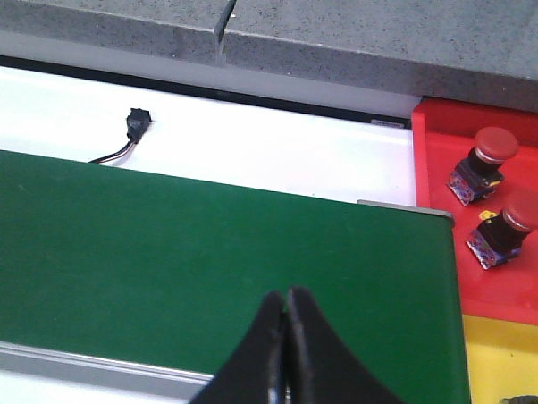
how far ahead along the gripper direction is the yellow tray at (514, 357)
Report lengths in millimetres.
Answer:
Something like 194 millimetres.
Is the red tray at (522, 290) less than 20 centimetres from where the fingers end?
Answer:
No.
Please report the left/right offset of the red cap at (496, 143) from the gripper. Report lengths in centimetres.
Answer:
Roughly 18.4 centimetres to the right.
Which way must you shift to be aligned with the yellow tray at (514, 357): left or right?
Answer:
The answer is right.
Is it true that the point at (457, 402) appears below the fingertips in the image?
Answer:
Yes.
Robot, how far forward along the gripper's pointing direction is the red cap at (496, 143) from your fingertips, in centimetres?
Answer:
Something like 28.9 centimetres.
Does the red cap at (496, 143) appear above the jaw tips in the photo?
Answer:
Yes.
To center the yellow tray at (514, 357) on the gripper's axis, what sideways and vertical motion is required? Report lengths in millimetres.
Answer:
Go 182 millimetres to the right and 169 millimetres down.
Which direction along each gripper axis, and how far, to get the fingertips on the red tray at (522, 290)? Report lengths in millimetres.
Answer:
The TCP reaches the red tray at (522, 290) after a tool-frame translation of 207 millimetres to the right, 138 millimetres down and 243 millimetres forward.
